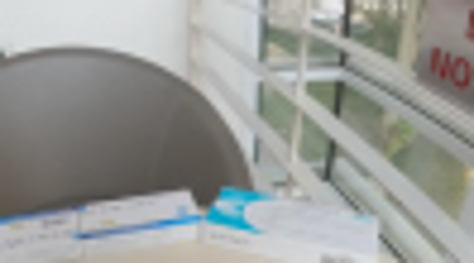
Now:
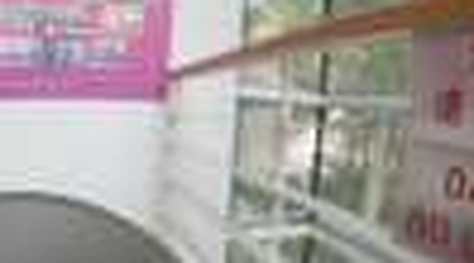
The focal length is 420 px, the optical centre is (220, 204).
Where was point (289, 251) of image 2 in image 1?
[322, 93]
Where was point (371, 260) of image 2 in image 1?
[403, 108]
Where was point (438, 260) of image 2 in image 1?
[460, 102]
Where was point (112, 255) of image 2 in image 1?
[139, 99]
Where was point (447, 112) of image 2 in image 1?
out of view
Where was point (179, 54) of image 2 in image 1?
out of view
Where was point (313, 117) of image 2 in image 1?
out of view
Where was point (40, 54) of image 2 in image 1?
out of view
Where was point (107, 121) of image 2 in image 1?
out of view
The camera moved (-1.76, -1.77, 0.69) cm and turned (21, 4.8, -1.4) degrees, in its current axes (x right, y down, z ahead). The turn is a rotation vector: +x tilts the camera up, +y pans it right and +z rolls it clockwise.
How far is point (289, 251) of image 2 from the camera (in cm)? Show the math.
In image 1: (322, 93)
Lens distortion: too large to triangulate
Estimated depth ~ 260.7 cm
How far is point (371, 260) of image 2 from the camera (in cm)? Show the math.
In image 1: (403, 108)
Lens distortion: too large to triangulate
Estimated depth ~ 203.2 cm
